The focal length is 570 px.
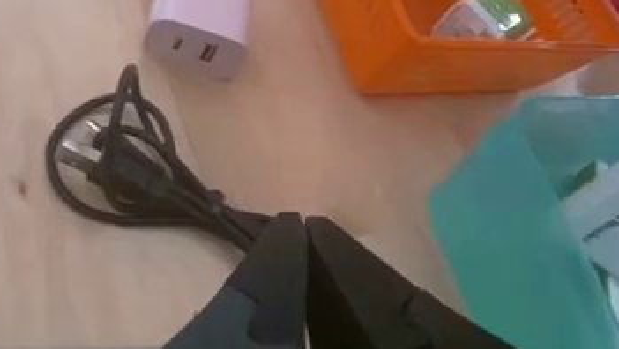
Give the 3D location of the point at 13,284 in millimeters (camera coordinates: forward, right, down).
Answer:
(172, -93, 35)

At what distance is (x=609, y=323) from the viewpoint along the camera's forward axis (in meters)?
0.197

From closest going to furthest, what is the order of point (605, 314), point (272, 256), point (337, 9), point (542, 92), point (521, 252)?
point (272, 256)
point (605, 314)
point (521, 252)
point (337, 9)
point (542, 92)

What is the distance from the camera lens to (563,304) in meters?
0.210

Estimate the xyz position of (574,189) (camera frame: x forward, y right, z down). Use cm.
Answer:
(31.6, 13.8, 0.8)

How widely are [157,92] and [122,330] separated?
0.318ft

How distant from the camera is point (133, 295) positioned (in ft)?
0.618

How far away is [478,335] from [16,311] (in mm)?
150

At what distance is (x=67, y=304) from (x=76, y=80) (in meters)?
0.088

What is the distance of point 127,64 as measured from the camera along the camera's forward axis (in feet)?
0.751

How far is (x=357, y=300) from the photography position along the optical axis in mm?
75

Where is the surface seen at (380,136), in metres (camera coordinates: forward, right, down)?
(0.277, 0.033, -0.018)

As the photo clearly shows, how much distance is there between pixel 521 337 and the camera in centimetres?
22.8

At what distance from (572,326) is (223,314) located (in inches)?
6.95

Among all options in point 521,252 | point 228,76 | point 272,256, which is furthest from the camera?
point 228,76

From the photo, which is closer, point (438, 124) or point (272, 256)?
point (272, 256)

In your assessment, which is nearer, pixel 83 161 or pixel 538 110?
pixel 83 161

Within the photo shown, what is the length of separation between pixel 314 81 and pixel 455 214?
0.088 m

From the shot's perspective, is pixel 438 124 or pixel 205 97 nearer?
pixel 205 97

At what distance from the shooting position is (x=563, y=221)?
0.679ft

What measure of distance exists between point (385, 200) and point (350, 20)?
85 mm

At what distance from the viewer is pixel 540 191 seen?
0.699 ft

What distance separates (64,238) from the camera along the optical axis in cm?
18.6
